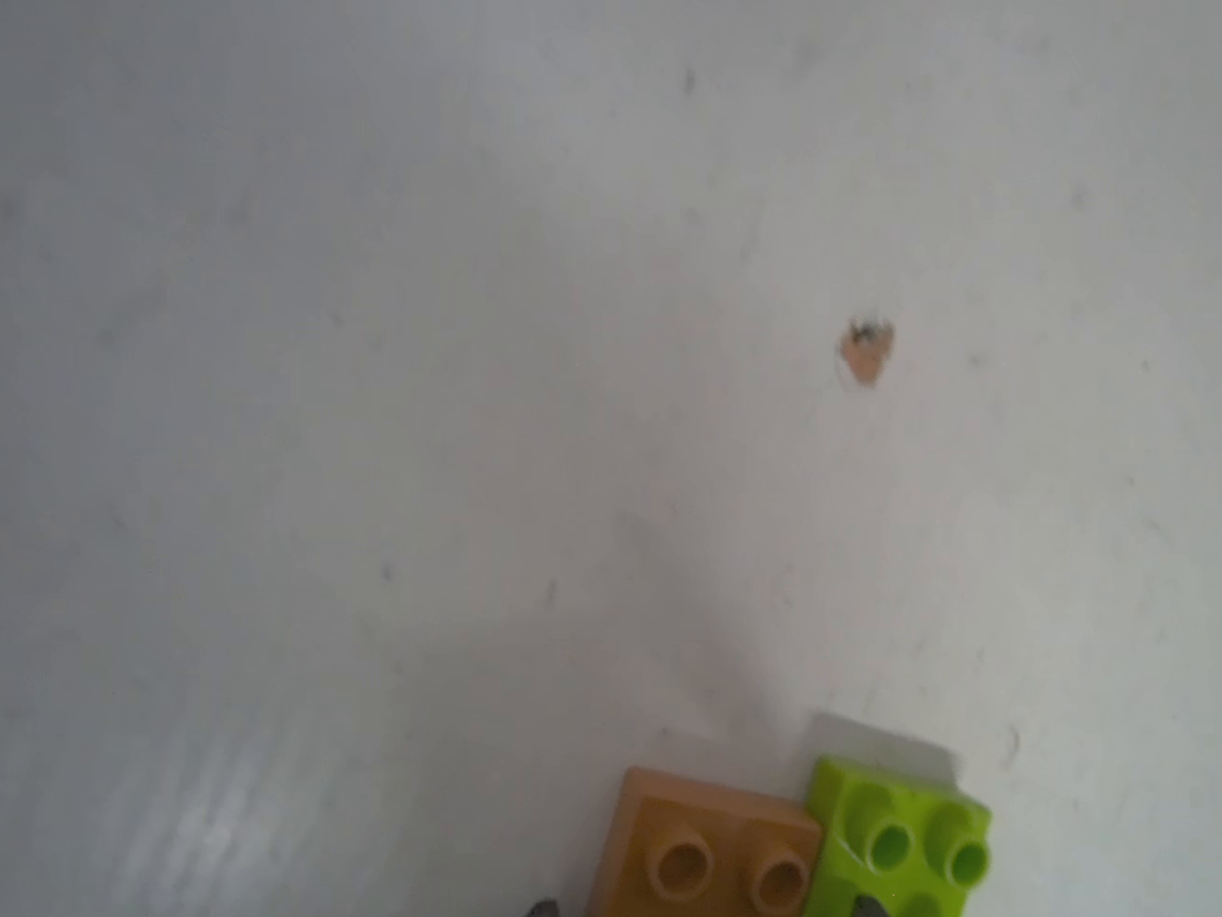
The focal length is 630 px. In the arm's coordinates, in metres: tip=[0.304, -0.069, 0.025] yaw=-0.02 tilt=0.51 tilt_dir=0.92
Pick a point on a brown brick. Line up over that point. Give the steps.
Brown brick: pixel (693, 888)
Where the gripper would land: (667, 906)
Gap right in the picture ≈ 0.004 m
Gap up in the picture ≈ 0.003 m
Picture right, in the arm's axes = (cos(yaw), sin(yaw)) = (cos(-0.02), sin(-0.02)) = (1.000, -0.020)
Picture up, in the arm's axes = (-sin(yaw), cos(yaw)) = (0.020, 1.000)
Move = gap right × picture right + gap up × picture up = 0.004 × (1.000, -0.020) + 0.003 × (0.020, 1.000) = (0.004, 0.003) m
New position = tip + move = (0.304, -0.069) + (0.004, 0.003) = (0.308, -0.066) m
Length of the move = √(0.004² + 0.003²) = 0.005 m
Lined up to begin with (within 0.02 m)? 0.005 < 0.02, so yes
